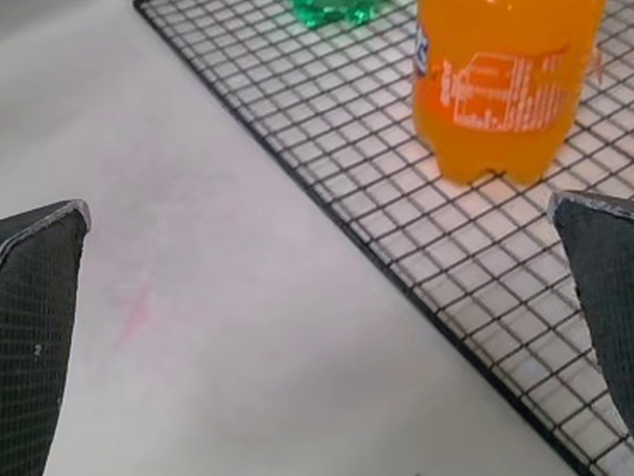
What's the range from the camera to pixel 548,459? 19.1 centimeters, roughly.
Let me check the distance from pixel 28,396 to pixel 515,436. roughly 15.5 centimeters
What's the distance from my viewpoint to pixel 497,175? 27.0 centimeters, roughly.
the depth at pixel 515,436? 19.6 centimeters from the camera.
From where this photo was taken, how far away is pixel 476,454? It's roughly 19.3 centimeters from the lens.
